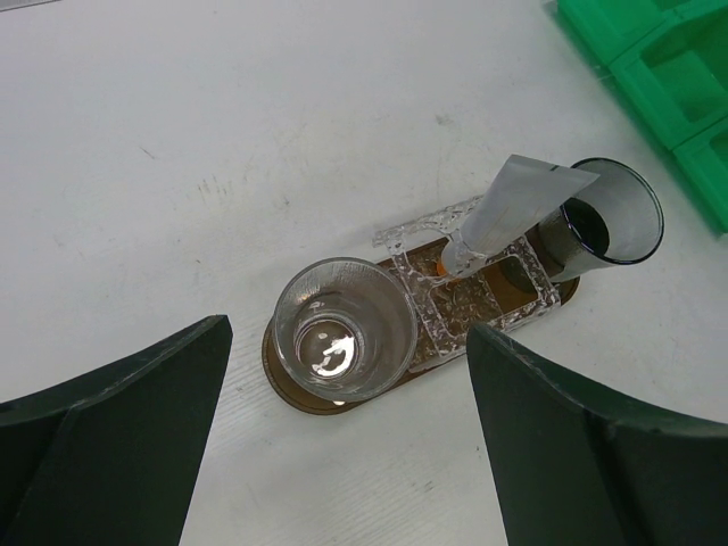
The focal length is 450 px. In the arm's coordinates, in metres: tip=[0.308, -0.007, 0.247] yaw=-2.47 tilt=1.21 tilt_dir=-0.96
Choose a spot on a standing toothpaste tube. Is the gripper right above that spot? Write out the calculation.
Standing toothpaste tube: at (506, 211)
Going straight down, the gripper lands at: (313, 380)
Error right in the image ≈ 0.106 m
Error up in the image ≈ 0.095 m
Image right, in the arm's axes = (cos(yaw), sin(yaw)) = (cos(-2.47), sin(-2.47)) = (-0.783, -0.622)
Image up, in the arm's axes = (-sin(yaw), cos(yaw)) = (0.622, -0.783)
Move = error right × image right + error up × image up = 0.106 × (-0.783, -0.622) + 0.095 × (0.622, -0.783) = (-0.024, -0.140) m
Target = tip + move = (0.308, -0.007) + (-0.024, -0.140) = (0.284, -0.147) m
Length of the move = √((-0.024)² + (-0.140)²) = 0.142 m
Lined up (within 0.02 m)? 0.142 ≥ 0.02, so no
